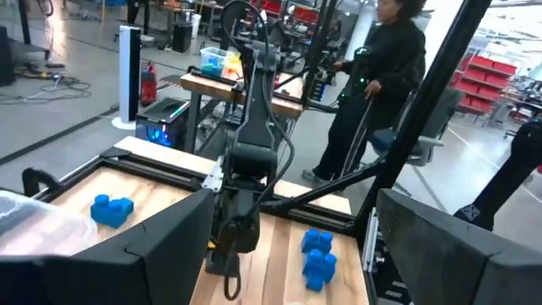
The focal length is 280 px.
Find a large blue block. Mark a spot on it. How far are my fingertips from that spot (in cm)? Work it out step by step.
Where the fingertips would meet: pixel (298, 203), depth ≈ 11.0 cm
Large blue block: pixel (110, 211), depth ≈ 58.0 cm
Ahead = object depth - fingertip depth = 58.0 - 11.0 = 47.0 cm
Right of the fingertips ≈ -35.6 cm
Down from the fingertips ≈ 10.1 cm
Distance = sqrt(ahead^2 + right^2 + down^2) = sqrt(47.0^2 + (-35.6)^2 + 10.1^2) = 59.8 cm
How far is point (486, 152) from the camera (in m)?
4.882
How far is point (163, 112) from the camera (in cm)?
197.1
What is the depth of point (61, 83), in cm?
327.4
